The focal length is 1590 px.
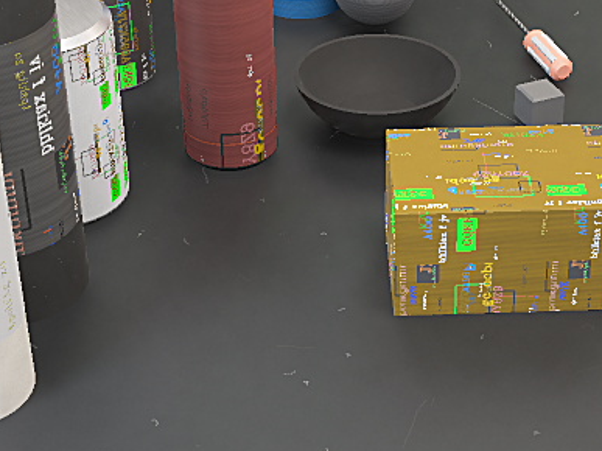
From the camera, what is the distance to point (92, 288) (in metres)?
0.80

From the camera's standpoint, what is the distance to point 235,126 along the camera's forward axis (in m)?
0.87

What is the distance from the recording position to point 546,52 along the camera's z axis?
38.28 inches

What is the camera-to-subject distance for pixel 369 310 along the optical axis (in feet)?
2.57

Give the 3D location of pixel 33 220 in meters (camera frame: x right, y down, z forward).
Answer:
(-0.125, -0.003, 0.753)

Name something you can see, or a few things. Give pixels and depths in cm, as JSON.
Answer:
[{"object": "bowl", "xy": [377, 83], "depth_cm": 95.9}, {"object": "can", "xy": [224, 39], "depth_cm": 84.4}, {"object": "box", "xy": [507, 220], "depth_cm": 74.7}]

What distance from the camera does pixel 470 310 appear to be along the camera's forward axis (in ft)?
2.54

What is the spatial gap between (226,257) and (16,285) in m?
0.15

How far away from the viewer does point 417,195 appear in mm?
756

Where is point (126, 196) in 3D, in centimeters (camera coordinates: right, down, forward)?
(-9.5, -1.6, 87.5)

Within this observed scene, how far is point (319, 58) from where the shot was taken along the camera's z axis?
94.8 centimetres

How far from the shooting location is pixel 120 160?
0.85 m

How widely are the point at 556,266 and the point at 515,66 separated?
0.26 m
